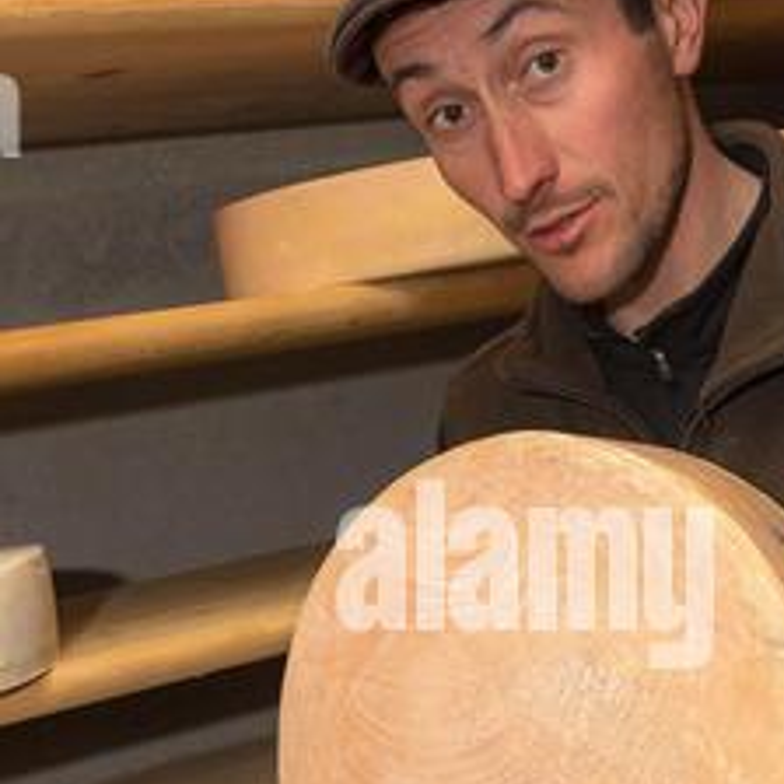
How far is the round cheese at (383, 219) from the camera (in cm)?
196.1
